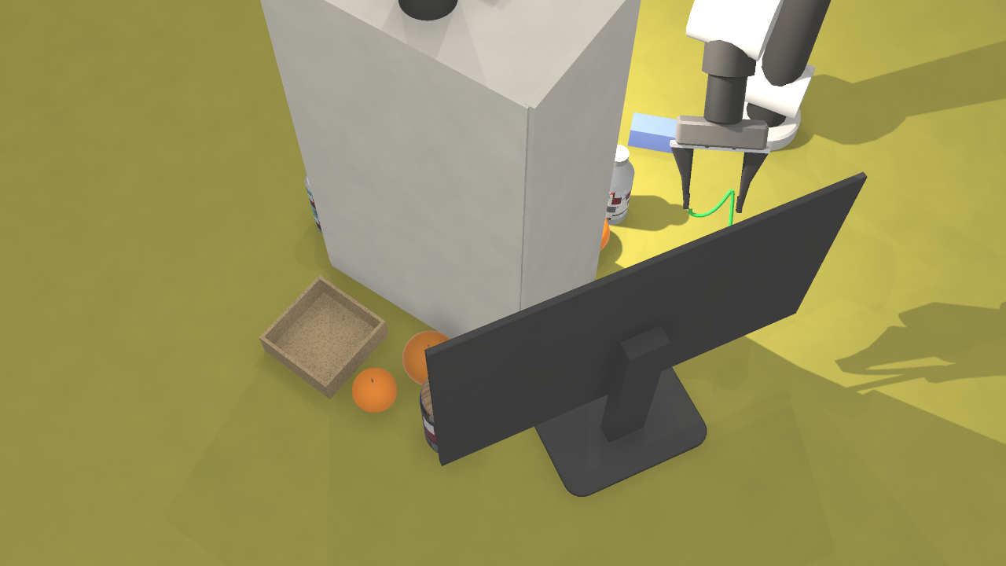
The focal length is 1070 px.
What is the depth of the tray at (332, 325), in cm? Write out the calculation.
True size ~ 14.1 cm
Edge pixels: (292, 370), (355, 300)
Apparent size = sqrt((355 - 292)**2 + (370 - 300)**2) = 94 px
Distance = focal length * true size / apparent size = 1070 * 14.1 / 94 = 160.5 cm
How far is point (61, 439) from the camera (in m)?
1.504
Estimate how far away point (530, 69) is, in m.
1.033
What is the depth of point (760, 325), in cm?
144.9
